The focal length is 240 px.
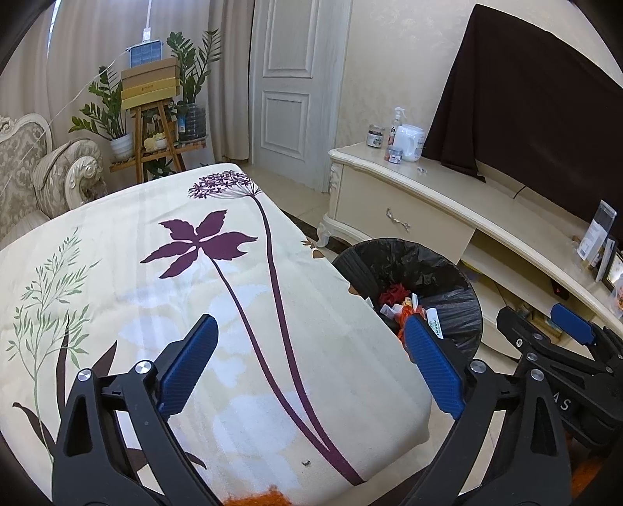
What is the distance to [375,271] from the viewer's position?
44.5 centimetres

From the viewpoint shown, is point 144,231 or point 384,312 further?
point 384,312

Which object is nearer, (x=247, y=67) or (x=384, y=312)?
(x=384, y=312)

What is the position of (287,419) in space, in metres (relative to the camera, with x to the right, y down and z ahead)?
(-0.016, 0.108, 0.126)

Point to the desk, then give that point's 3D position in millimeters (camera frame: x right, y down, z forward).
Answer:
(117, 249), at (-246, -2, 230)

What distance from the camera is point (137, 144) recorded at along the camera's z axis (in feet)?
2.910

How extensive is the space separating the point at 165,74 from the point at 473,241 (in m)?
1.538

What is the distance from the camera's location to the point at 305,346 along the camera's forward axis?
169 mm

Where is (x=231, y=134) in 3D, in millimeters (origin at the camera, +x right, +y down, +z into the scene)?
(-715, -1035, 1856)

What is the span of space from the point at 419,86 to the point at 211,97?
1558 millimetres

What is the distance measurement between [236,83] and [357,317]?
84.11 inches

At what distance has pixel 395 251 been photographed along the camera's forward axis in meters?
0.436

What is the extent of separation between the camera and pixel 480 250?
79.5cm

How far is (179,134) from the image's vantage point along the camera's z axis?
40.74 inches

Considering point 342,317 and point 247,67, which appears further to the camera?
point 247,67

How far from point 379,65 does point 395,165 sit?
2.467 feet

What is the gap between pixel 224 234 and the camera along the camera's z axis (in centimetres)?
26.1

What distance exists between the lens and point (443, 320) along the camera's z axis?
0.361 meters
